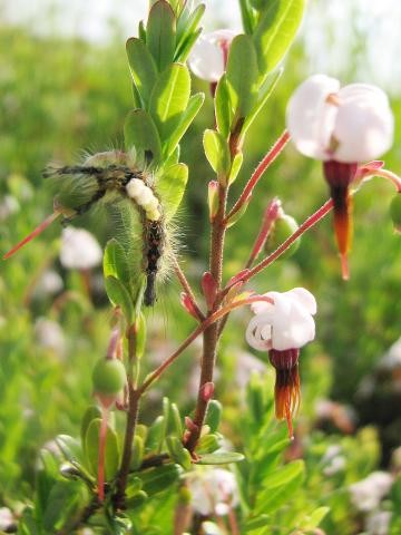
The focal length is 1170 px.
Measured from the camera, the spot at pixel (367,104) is nine centimetres away.
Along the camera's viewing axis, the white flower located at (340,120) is nine centimetres out.
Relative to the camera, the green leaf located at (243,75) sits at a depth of ten centimetres.
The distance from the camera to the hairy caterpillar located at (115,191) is ten centimetres.
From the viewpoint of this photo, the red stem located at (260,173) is ten centimetres away.
